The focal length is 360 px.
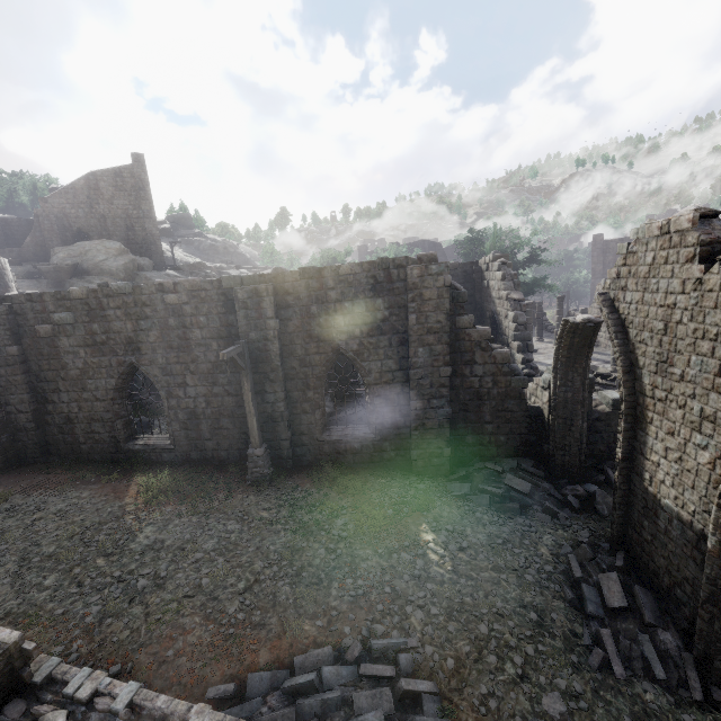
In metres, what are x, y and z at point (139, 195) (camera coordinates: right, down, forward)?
(-25.45, -18.97, 41.44)

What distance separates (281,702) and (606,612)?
249 inches

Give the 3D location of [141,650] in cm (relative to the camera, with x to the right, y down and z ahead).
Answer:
(-404, 534, 664)

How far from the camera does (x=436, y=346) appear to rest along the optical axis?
1154 centimetres

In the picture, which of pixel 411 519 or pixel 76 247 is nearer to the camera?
pixel 411 519

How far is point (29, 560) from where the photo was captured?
28.9ft

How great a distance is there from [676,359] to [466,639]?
6.43m

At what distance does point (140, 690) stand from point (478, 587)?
6.46 meters

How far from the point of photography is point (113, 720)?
3.98m

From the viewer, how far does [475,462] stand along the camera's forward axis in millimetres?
12555

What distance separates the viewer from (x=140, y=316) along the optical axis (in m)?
12.4

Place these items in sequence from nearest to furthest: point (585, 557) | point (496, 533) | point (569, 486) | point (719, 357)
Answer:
1. point (719, 357)
2. point (585, 557)
3. point (496, 533)
4. point (569, 486)

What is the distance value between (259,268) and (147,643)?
5285 cm

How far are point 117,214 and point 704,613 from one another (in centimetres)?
5221

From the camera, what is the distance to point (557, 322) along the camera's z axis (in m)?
27.1

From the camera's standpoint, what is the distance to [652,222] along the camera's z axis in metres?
6.77

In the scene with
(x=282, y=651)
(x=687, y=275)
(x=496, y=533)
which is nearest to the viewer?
(x=687, y=275)

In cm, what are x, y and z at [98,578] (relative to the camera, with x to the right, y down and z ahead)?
(-598, 497, 823)

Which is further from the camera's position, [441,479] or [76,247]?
[76,247]

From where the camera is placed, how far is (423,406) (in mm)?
12023

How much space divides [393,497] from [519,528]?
3.60 m

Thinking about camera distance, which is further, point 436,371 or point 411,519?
point 436,371

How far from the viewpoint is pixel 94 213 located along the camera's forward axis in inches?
1559
